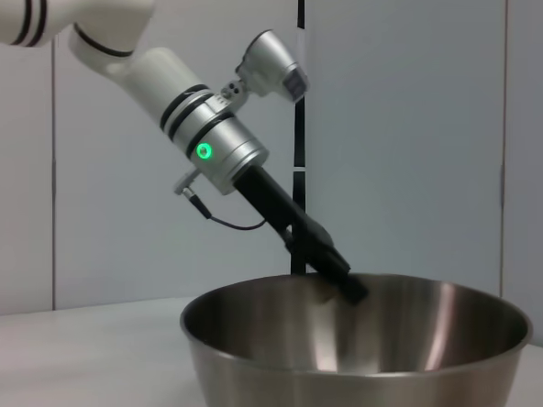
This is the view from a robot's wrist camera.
Query: how far between the spot at (522, 30) and the spot at (534, 175)
[meters] Return JSON.
Result: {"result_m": 0.16}
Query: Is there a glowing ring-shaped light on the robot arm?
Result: Yes, there is.
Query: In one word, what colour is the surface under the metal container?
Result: White
Query: camera to the spot at (534, 175) distance pls
[meters] Return JSON.
Result: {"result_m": 0.63}
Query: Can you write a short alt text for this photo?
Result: A white and silver robot arm with a black gripper reaches into a shiny metal bowl on a white surface.
